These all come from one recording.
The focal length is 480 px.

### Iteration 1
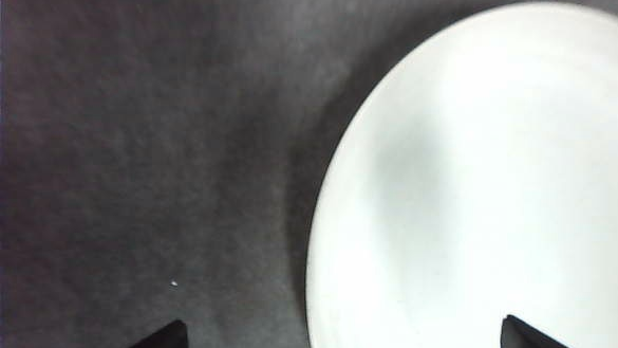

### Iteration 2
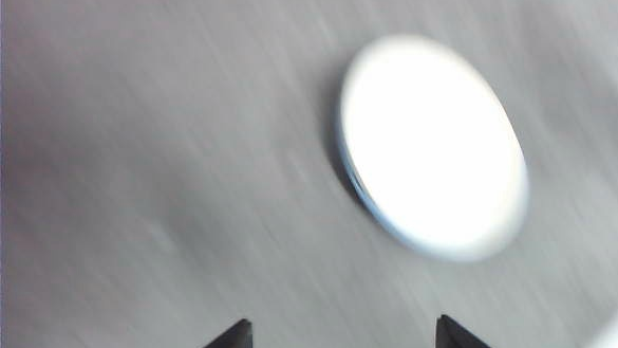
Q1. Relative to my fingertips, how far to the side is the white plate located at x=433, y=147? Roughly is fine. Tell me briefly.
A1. Just about 9 cm to the right.

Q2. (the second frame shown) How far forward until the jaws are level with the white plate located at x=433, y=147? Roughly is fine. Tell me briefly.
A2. 36 cm from the fingertips.

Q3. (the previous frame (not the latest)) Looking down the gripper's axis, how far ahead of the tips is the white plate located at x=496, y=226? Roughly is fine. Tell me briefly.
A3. Around 8 cm to go.

